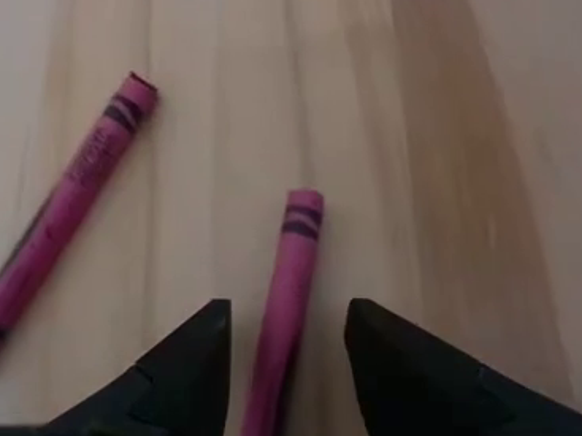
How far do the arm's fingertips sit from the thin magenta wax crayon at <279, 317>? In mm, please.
10 mm
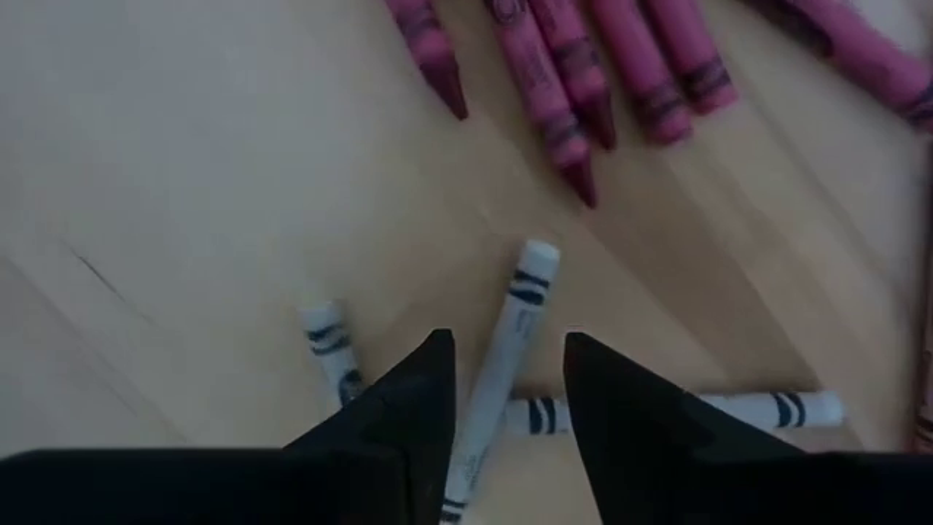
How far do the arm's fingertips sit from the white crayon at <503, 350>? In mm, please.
8 mm
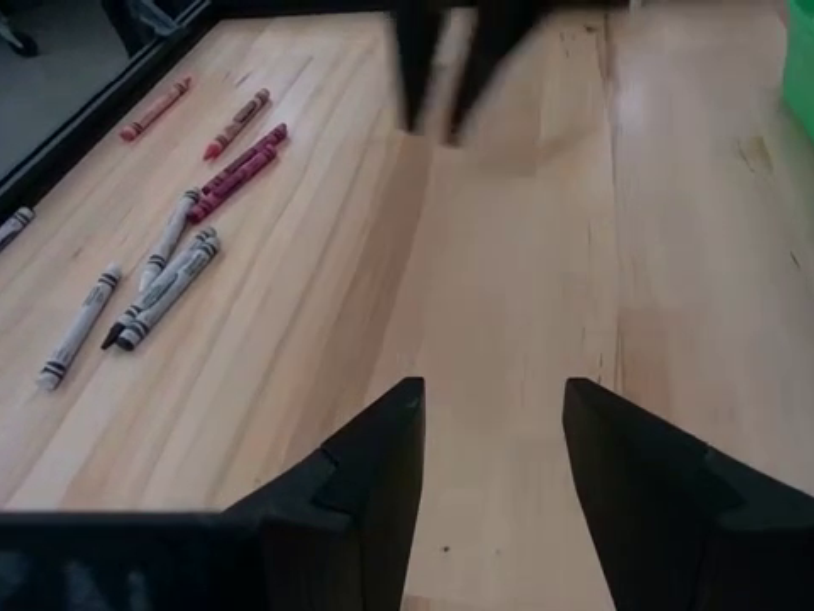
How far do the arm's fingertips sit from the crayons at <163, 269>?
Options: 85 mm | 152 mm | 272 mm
272 mm
